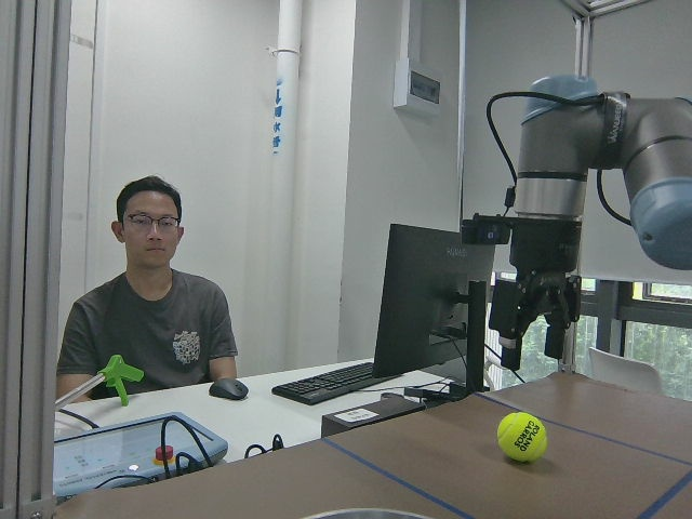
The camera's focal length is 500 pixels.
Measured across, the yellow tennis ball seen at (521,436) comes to 67 millimetres.
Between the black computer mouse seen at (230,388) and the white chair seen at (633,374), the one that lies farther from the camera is the white chair.
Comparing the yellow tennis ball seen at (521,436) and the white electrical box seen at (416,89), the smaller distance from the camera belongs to the yellow tennis ball.
